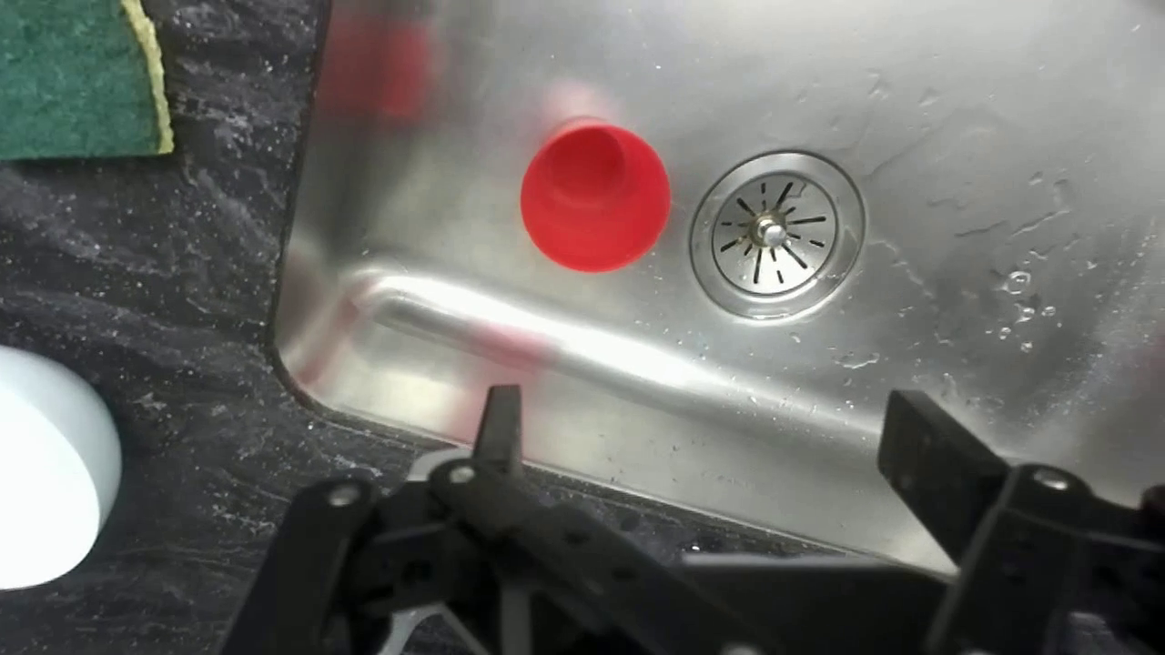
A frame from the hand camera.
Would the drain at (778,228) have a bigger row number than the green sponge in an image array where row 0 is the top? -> yes
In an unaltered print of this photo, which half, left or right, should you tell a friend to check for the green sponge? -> left
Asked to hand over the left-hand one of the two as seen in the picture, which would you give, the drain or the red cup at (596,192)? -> the red cup
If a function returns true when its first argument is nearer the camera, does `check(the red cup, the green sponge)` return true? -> no
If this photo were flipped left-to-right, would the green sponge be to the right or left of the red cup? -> right
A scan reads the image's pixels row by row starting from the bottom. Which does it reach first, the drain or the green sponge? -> the drain
